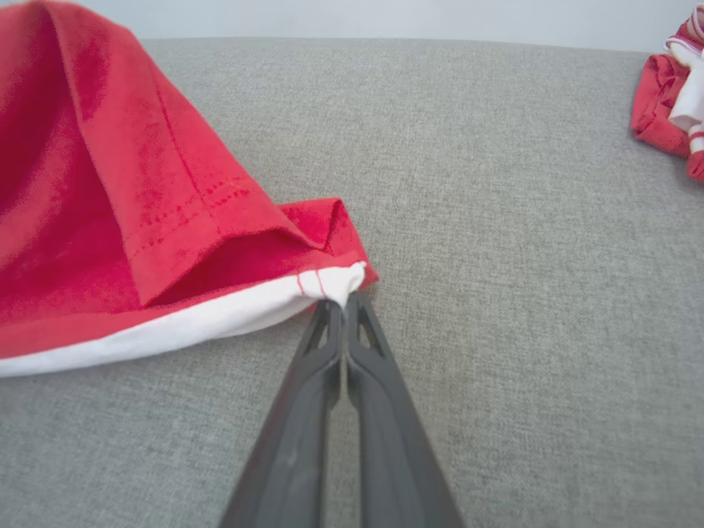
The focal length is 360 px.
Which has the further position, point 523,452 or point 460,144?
point 460,144

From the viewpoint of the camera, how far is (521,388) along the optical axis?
107 mm

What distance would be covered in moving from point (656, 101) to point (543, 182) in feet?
0.299

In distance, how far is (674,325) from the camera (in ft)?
0.378

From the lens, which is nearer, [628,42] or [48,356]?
[48,356]

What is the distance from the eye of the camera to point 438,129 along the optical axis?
0.181 metres

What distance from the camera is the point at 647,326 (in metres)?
0.115

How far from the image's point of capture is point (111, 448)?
0.105 m

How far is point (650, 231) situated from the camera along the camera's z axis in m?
0.136

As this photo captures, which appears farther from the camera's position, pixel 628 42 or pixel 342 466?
pixel 628 42

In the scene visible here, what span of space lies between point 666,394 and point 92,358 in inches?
6.87

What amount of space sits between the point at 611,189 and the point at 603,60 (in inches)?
5.77

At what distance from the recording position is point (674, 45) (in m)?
0.207

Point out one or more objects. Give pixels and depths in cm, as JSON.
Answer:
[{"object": "garment", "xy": [53, 220], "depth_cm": 10.6}]

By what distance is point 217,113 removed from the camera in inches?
7.94

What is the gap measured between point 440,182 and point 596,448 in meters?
0.110

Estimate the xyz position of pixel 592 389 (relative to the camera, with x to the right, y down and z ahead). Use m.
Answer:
(0.071, 0.038, 0.106)

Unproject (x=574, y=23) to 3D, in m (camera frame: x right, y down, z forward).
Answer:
(0.231, -0.250, 0.362)
